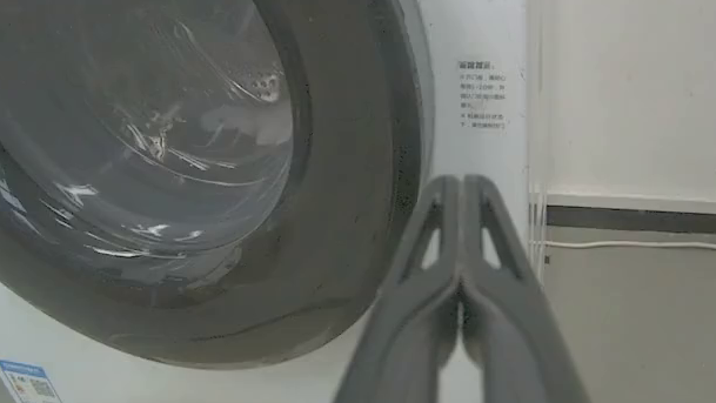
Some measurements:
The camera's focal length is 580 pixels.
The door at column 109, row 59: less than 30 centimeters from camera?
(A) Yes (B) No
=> (B)
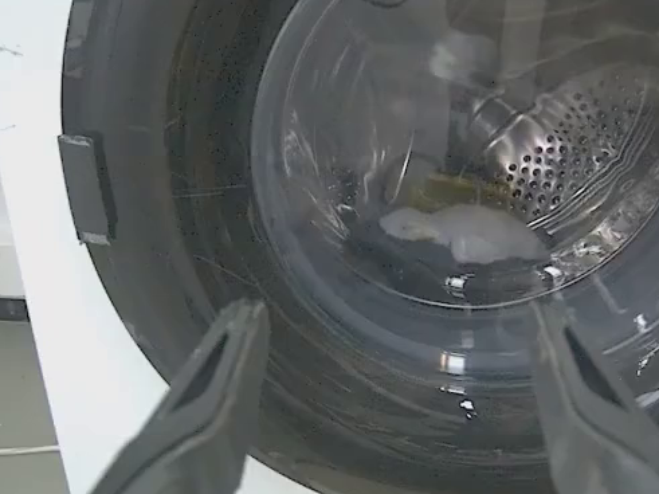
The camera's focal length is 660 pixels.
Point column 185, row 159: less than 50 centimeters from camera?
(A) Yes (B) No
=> (A)
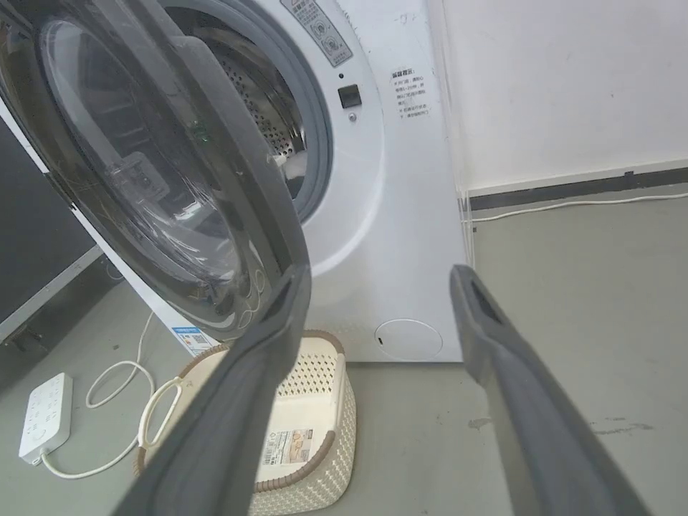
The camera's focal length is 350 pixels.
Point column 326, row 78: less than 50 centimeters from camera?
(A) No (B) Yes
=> (B)
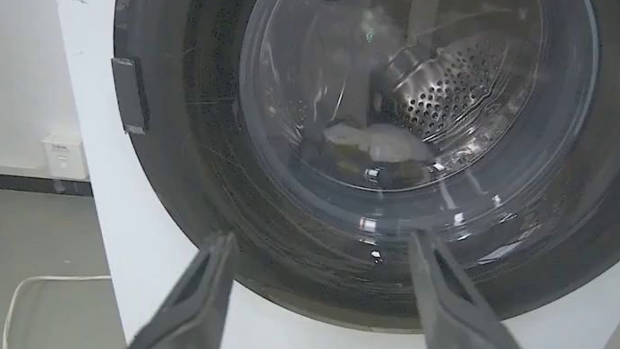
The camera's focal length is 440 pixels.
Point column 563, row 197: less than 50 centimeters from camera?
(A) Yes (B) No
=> (A)
